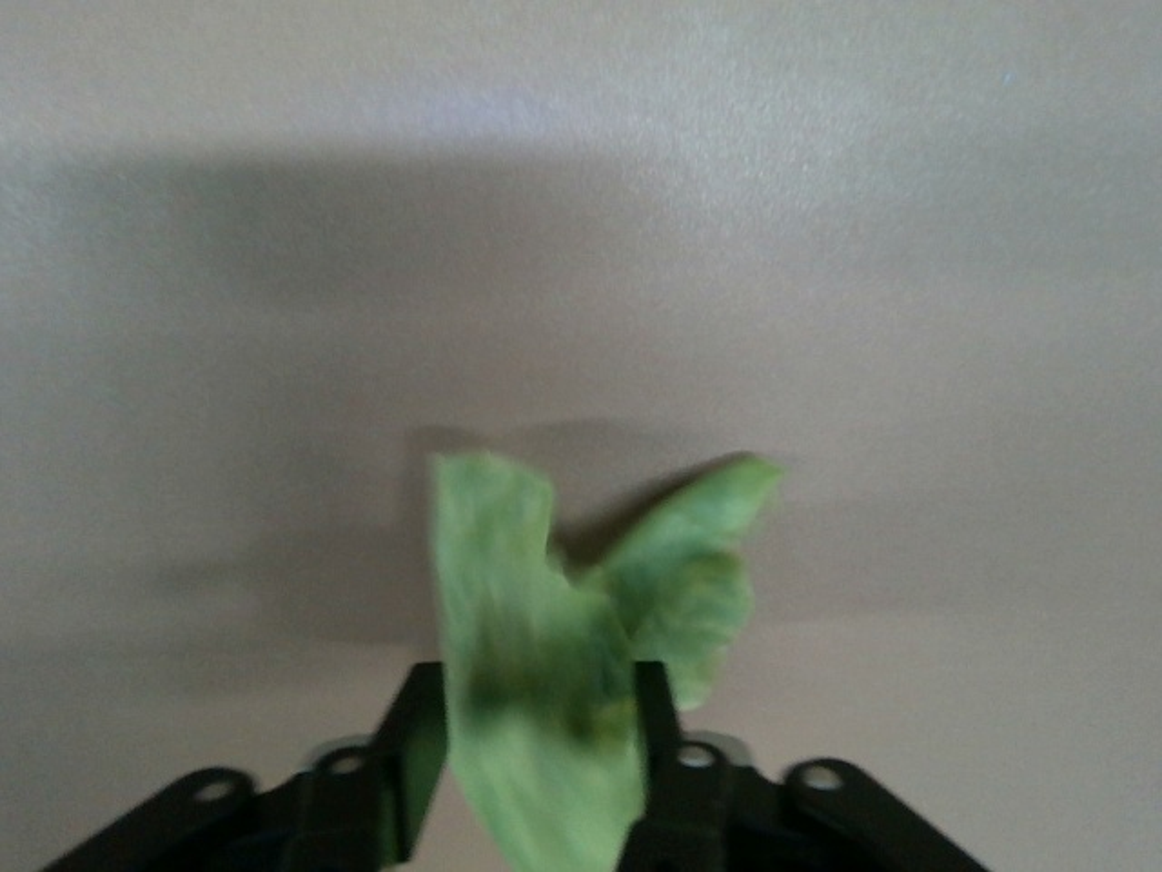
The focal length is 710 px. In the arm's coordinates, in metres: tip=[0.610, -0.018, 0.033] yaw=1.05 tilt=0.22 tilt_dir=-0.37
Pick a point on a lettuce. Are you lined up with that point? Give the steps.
Lettuce: pixel (561, 636)
Going straight down, the gripper lands at: (539, 694)
Error right in the picture ≈ 0.005 m
Error up in the picture ≈ 0.017 m
Picture right, in the arm's axes = (cos(yaw), sin(yaw)) = (cos(1.05), sin(1.05)) = (0.498, 0.867)
Picture up, in the arm's axes = (-sin(yaw), cos(yaw)) = (-0.867, 0.498)
Move = error right × picture right + error up × picture up = 0.005 × (0.498, 0.867) + 0.017 × (-0.867, 0.498) = (-0.012, 0.013) m
Target = tip + move = (0.610, -0.018) + (-0.012, 0.013) = (0.598, -0.005) m
Distance to move = √((-0.012)² + 0.013²) = 0.018 m
Lined up (within 0.02 m)? 0.018 < 0.02, so yes
